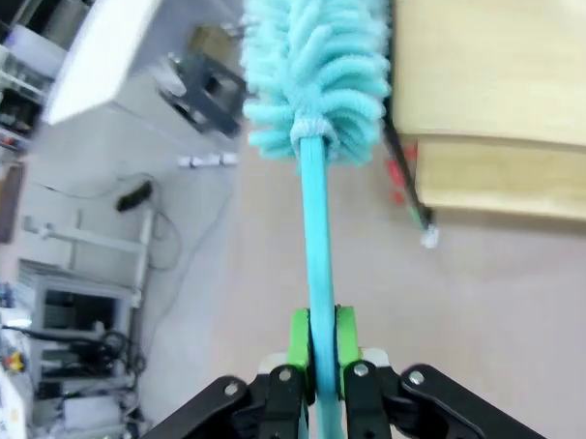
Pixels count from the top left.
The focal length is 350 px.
[INFO] nearer of the surface at <562, 127> and the duster at pixel <315, 77>: duster at pixel <315, 77>
[INFO] 3D dist the surface at <562, 127> to the duster at pixel <315, 77> (inches): 6.5
[INFO] the surface at <572, 302>/the surface at <201, 58> closer to camera: surface at <572, 302>
